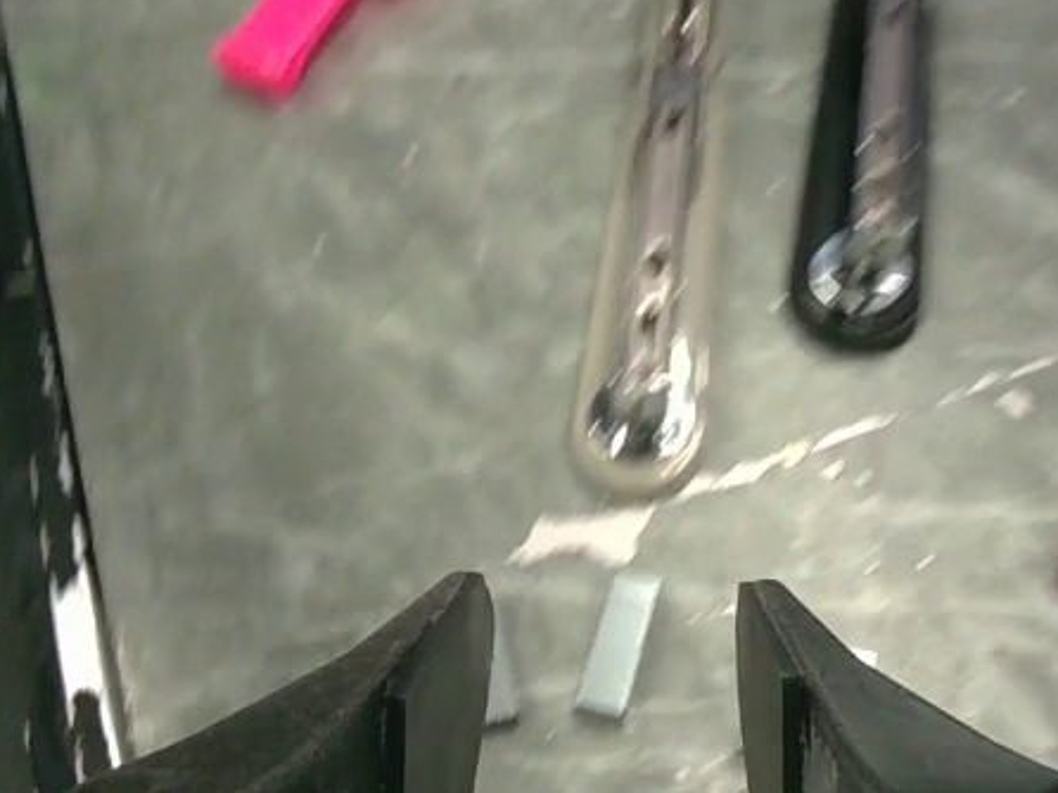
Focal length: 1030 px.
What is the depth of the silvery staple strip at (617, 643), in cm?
25.9
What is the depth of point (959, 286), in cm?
32.1
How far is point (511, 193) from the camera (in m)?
0.335
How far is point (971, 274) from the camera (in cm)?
32.3
